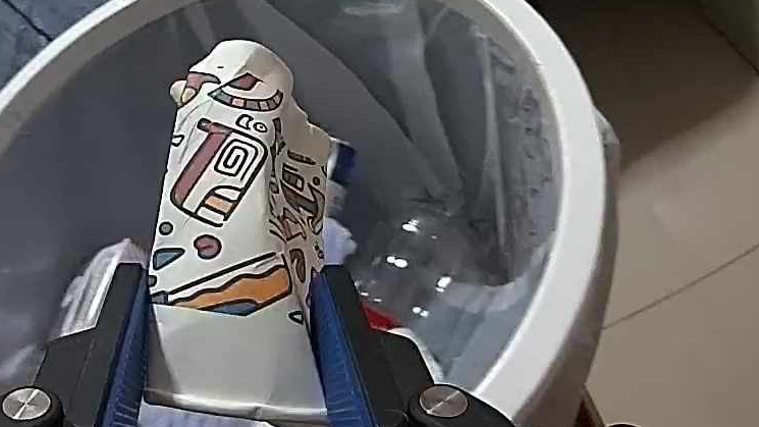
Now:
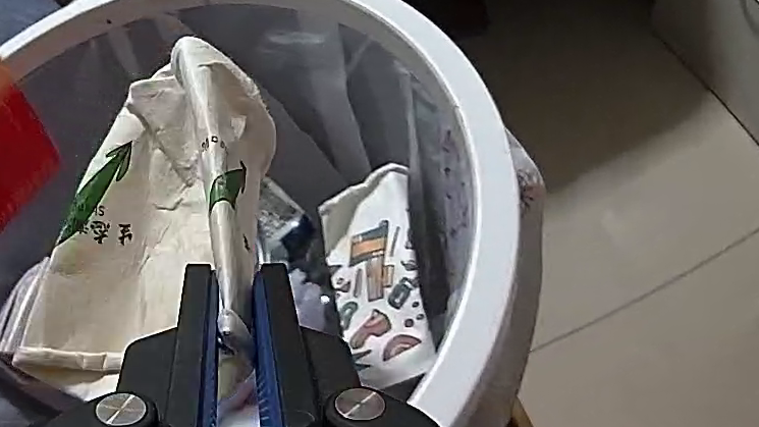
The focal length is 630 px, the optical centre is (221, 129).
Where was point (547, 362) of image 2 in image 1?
[604, 346]
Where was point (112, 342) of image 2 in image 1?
hidden
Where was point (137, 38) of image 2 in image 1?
[214, 12]
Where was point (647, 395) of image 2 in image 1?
[702, 380]
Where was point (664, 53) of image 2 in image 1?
[714, 38]
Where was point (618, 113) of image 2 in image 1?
[671, 98]
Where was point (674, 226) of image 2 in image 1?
[727, 211]
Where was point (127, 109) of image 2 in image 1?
moved
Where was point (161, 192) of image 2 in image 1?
moved
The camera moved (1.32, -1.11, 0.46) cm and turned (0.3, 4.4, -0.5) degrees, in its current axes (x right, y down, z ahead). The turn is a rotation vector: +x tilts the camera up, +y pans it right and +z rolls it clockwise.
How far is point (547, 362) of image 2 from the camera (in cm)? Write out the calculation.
In image 1: (604, 346)
Lens distortion: too large to triangulate
Estimated depth ~ 56.5 cm
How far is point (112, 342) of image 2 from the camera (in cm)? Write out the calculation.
In image 1: hidden, so can't triangulate
Estimated depth ~ 15.1 cm
